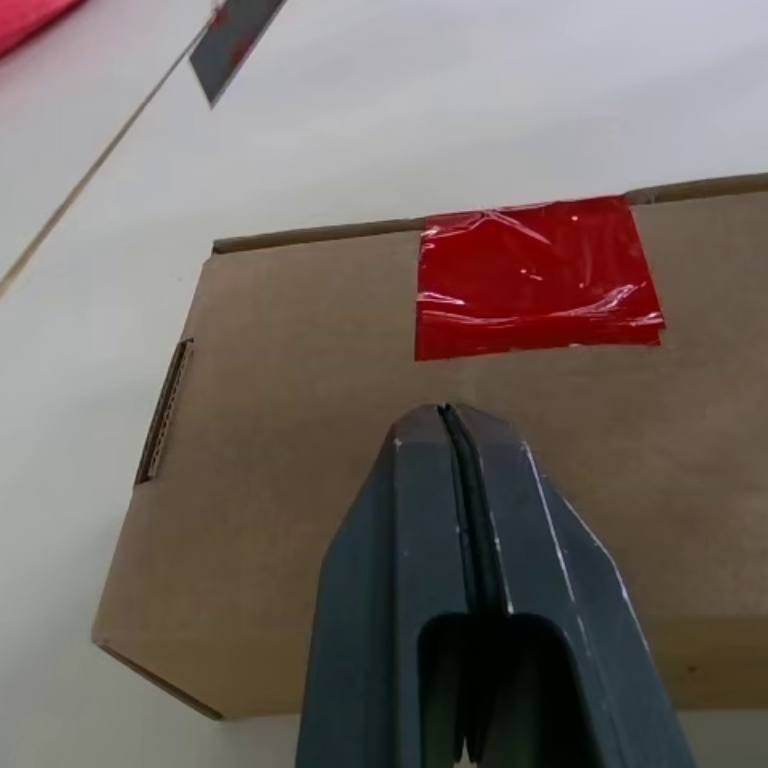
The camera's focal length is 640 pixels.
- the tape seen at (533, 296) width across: 0.043 meters
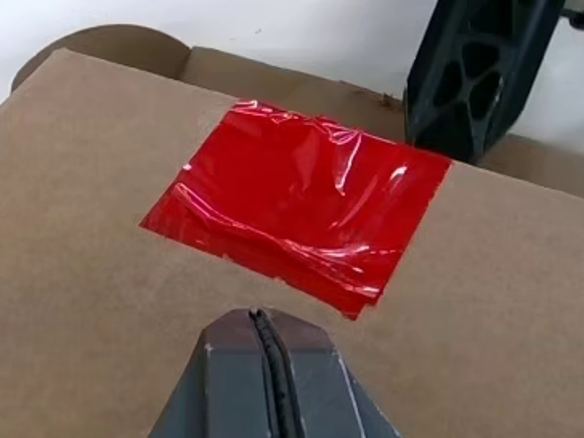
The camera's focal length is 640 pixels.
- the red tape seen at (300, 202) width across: 0.046 meters
